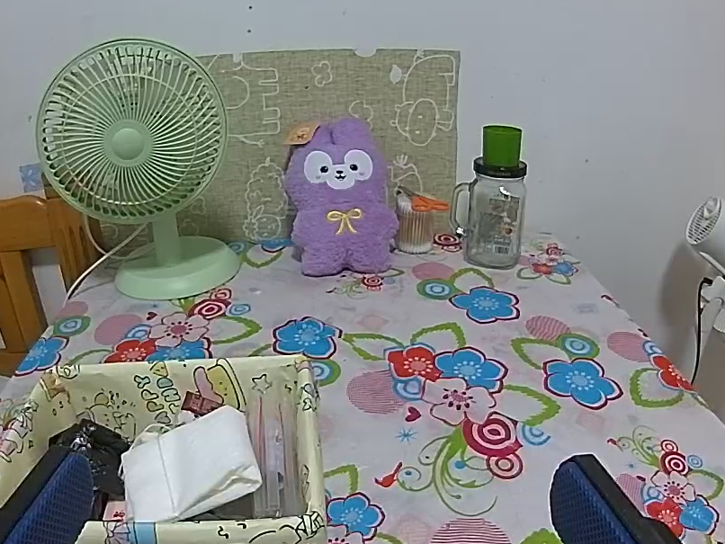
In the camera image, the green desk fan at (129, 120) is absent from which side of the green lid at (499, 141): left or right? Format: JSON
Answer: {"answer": "right"}
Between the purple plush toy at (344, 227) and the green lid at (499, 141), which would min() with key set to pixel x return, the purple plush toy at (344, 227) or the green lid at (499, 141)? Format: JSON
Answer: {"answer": "the purple plush toy"}
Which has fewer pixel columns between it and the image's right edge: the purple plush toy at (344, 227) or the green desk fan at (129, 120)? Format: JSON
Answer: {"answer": "the purple plush toy"}
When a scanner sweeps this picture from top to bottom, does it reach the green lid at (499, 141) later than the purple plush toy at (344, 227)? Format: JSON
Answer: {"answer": "no"}
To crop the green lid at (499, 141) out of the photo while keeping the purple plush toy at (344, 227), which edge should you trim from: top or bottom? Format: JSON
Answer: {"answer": "top"}
